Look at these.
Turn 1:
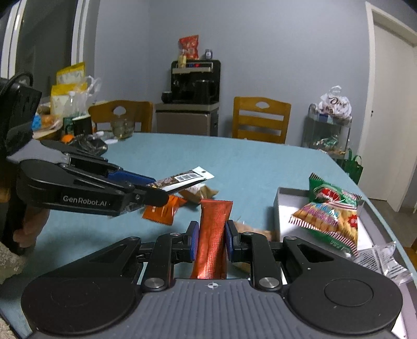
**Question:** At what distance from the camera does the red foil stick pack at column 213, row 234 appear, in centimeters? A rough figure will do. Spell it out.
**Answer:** fourteen centimetres

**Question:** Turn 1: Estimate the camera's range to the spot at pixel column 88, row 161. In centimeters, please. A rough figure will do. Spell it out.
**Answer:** seventeen centimetres

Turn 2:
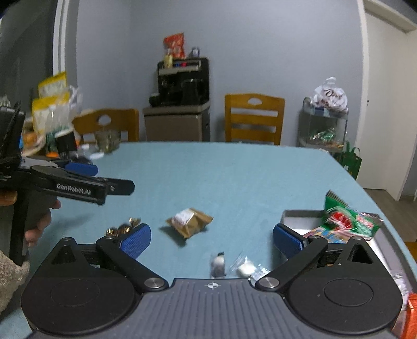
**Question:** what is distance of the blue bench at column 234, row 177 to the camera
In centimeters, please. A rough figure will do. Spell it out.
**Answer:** forty-six centimetres

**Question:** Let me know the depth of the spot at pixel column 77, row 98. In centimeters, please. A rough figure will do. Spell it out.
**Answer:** sixty-six centimetres

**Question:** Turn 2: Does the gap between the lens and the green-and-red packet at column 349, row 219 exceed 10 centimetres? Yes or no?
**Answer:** yes

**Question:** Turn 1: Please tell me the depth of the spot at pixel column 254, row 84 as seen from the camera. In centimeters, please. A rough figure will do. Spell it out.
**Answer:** one hundred thirty-eight centimetres

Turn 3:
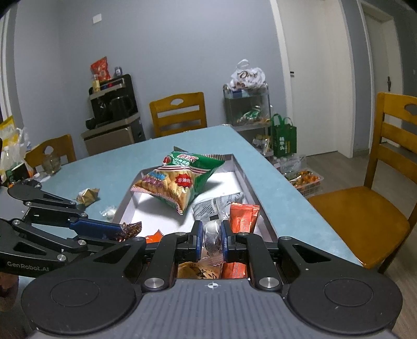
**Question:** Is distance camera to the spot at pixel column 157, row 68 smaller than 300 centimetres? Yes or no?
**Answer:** yes

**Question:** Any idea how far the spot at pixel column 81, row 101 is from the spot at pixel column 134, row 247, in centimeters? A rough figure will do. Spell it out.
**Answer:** one hundred eighty-nine centimetres

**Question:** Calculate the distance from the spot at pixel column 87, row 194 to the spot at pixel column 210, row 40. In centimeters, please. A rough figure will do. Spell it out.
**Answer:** one hundred fifty-two centimetres

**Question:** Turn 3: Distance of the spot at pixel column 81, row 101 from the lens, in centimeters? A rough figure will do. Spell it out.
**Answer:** one hundred thirty-seven centimetres

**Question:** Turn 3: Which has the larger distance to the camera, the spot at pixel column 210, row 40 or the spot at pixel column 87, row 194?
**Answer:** the spot at pixel column 210, row 40

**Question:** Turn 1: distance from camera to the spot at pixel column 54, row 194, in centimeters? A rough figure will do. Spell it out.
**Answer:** nine centimetres

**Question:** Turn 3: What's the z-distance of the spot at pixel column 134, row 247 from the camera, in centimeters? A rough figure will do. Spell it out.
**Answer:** eight centimetres

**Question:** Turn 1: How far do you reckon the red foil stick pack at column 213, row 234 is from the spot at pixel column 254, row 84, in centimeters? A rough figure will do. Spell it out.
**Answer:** one hundred fifty-one centimetres

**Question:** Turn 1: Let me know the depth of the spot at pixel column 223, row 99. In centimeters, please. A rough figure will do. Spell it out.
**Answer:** one hundred forty-nine centimetres

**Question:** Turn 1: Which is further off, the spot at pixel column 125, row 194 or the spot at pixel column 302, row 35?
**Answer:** the spot at pixel column 302, row 35

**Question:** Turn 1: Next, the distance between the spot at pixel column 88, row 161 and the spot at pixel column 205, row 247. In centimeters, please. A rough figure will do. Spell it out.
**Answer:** fifteen centimetres

